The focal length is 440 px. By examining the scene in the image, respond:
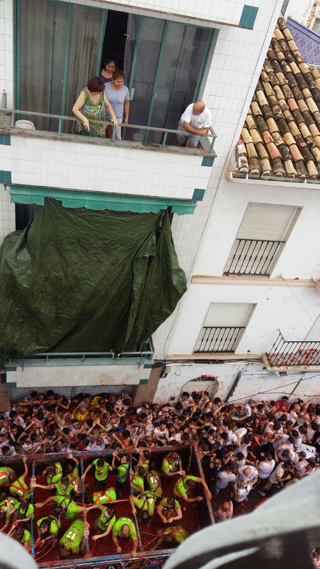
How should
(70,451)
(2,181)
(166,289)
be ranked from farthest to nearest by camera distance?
(70,451)
(166,289)
(2,181)

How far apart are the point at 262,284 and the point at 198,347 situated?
2771 mm

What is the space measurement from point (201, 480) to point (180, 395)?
9.59ft

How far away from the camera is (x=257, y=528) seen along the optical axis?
4.14 ft

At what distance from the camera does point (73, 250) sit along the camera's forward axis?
28.6 ft

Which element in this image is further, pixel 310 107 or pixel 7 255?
pixel 310 107

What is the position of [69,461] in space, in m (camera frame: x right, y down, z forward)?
(-2.33, 4.57, 11.25)

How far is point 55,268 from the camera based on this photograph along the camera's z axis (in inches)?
350

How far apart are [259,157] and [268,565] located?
8602mm

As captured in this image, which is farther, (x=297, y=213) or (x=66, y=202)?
(x=297, y=213)

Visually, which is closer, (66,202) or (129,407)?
(66,202)

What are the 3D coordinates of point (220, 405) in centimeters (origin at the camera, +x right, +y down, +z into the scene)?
(199, 395, 1423)

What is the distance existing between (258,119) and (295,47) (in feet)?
10.9

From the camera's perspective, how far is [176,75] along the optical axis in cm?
792

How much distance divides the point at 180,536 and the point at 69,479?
9.68 ft

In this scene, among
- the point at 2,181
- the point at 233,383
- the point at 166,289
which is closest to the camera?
the point at 2,181

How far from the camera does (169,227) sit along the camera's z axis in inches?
348

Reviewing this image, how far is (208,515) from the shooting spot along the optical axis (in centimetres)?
1117

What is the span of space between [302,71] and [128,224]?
21.0ft

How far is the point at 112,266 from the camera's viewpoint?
9109 millimetres

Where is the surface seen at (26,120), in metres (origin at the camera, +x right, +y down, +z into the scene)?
(-2.42, -2.99, 7.93)

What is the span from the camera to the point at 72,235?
8508mm
